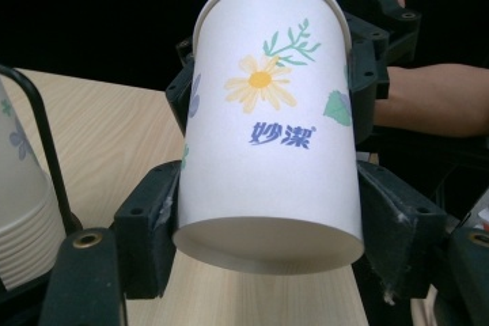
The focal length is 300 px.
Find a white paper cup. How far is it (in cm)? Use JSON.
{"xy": [270, 222], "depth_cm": 6.0}
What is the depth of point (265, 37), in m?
0.073
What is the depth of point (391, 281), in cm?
7.0
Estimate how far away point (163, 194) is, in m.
0.071
